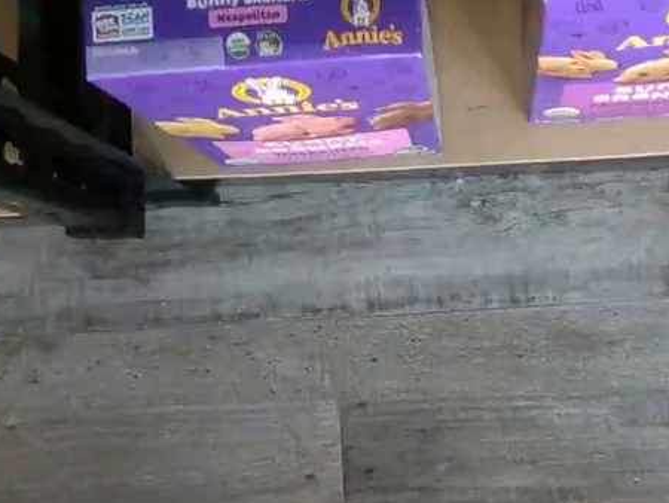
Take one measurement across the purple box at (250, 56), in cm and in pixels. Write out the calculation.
Physical span ≈ 13.9 cm
Opposite edges: (86, 62), (430, 50)
Span in pixels = √((430 - 86)² + (62 - 50)²) = 344 px
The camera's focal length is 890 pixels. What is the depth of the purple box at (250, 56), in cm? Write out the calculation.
Depth = focal length · physical span / span in pixels = 890 · 13.9 / 344 = 36.0 cm
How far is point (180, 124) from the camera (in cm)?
44.0
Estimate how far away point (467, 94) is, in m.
0.557
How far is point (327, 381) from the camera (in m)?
0.626
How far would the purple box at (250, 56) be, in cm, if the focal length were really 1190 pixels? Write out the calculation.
Depth = focal length · physical span / span in pixels = 1190 · 13.9 / 344 = 48.1 cm
